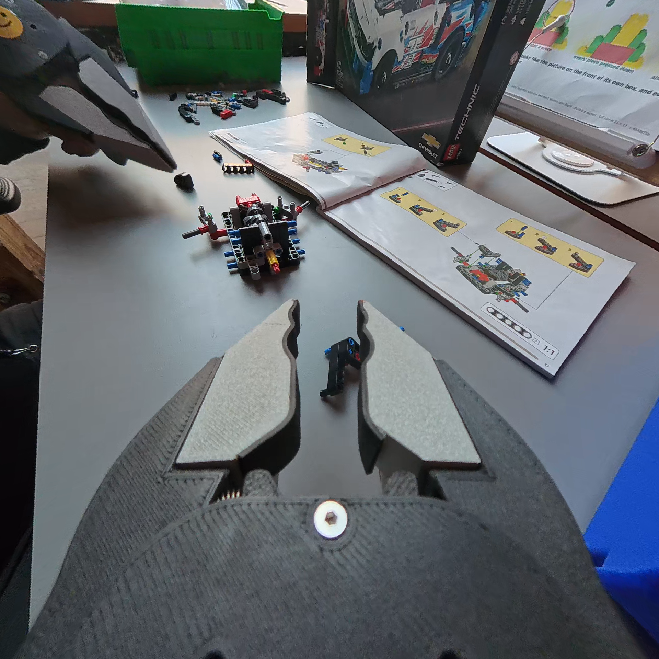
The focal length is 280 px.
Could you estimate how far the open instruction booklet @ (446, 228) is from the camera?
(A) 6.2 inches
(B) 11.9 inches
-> (B) 11.9 inches
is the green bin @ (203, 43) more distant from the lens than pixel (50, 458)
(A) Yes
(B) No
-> (A) Yes
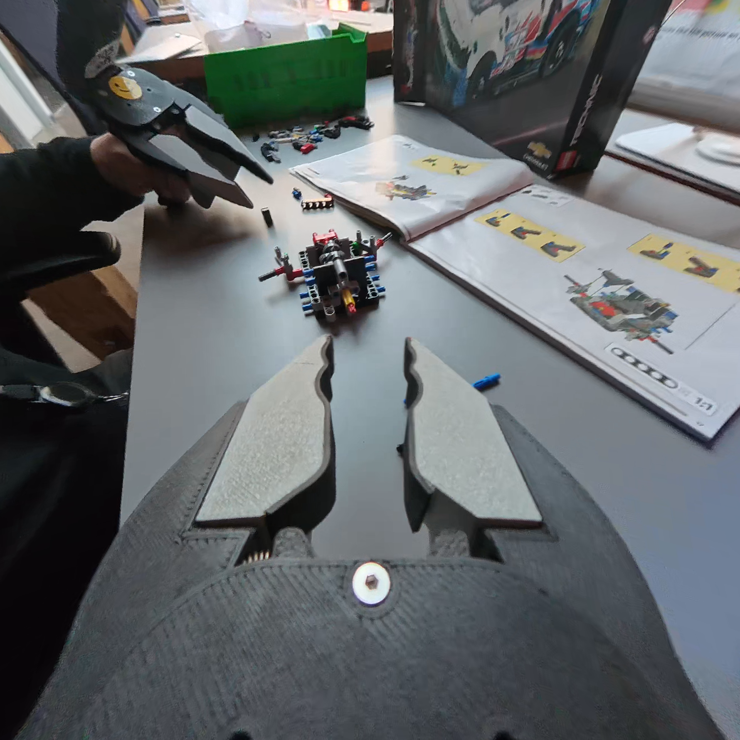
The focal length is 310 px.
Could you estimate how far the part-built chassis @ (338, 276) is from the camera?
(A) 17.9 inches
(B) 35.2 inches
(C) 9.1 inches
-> (C) 9.1 inches
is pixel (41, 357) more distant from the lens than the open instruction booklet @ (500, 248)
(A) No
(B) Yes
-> (B) Yes
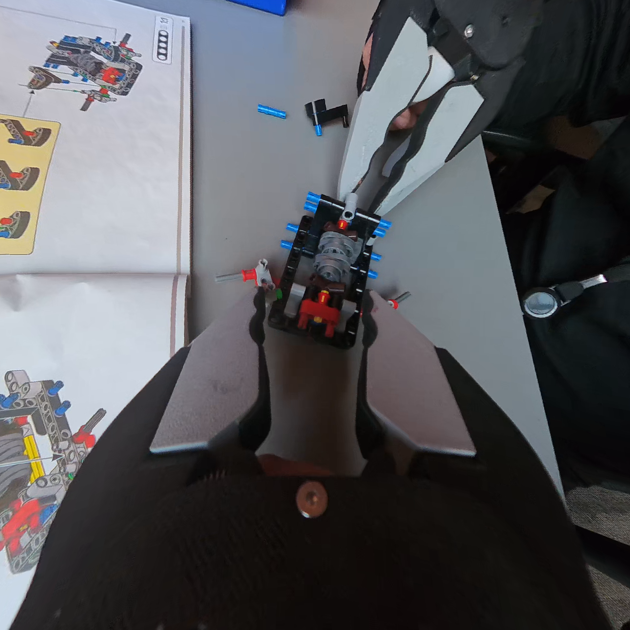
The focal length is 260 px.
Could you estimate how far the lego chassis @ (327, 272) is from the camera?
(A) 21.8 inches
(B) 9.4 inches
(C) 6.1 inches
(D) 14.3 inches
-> (C) 6.1 inches
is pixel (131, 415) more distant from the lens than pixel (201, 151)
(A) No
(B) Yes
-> (A) No
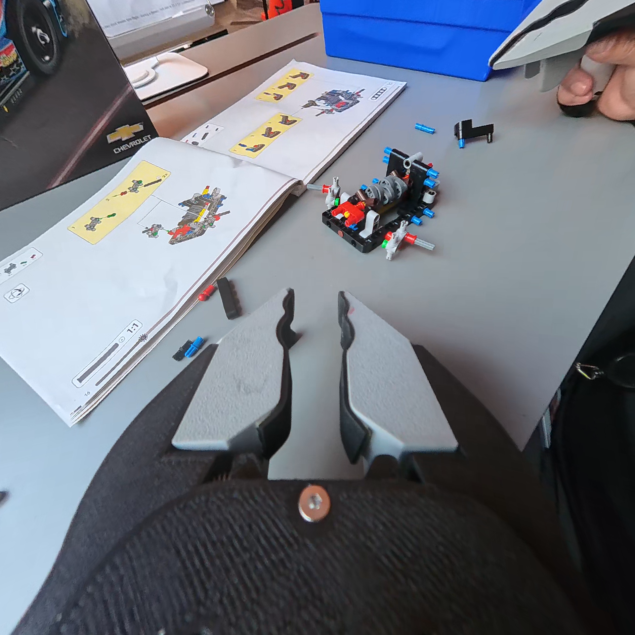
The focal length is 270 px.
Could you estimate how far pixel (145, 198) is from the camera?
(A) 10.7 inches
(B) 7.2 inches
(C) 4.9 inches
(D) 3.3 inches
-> (A) 10.7 inches
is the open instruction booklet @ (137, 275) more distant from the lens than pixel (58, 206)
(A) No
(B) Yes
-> (A) No
